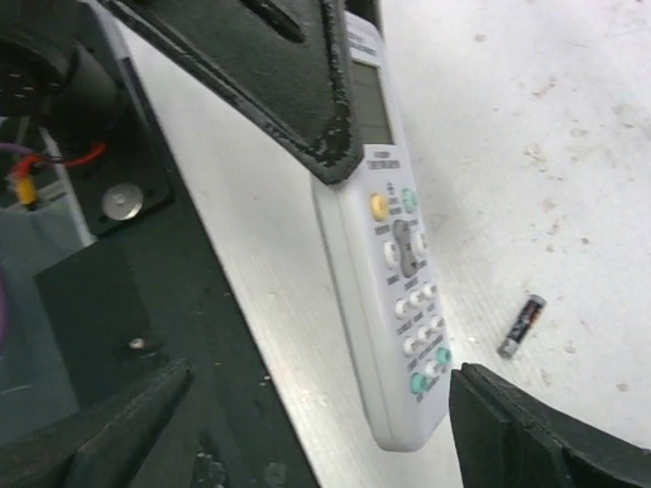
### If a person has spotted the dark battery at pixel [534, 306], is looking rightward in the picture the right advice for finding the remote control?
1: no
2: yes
1

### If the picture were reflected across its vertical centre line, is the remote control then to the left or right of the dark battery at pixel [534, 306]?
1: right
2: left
1

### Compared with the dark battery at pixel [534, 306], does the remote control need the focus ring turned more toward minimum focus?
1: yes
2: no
1

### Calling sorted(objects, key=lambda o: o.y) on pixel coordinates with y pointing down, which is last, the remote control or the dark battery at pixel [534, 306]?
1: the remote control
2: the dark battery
2

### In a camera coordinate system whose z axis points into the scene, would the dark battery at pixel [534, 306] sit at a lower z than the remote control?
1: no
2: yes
1

